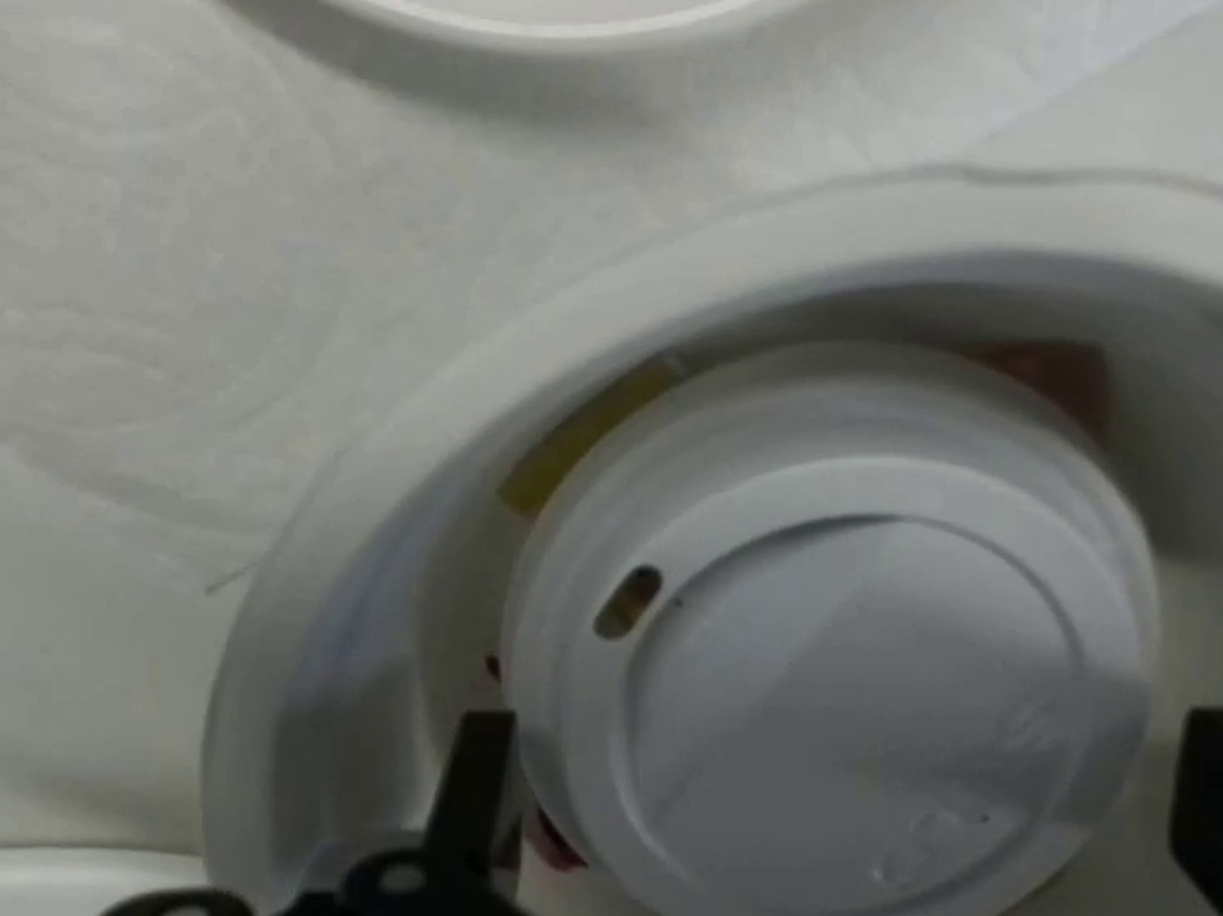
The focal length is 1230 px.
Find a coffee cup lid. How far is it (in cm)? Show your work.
Position in the image: (831, 689)
Edge pixels: (503, 653), (1155, 653)
Size in the image = 1155 − 503 = 652 px
Physical size ≈ 8.3 cm
Depth = focal length × physical size / size in the image = 1230 × 8.3 / 652 = 15.7 cm
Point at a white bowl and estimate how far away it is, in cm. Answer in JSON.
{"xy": [1016, 211], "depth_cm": 10.3}
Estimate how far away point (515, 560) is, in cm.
17.0
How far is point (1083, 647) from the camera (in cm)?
15.4
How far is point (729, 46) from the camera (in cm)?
14.2
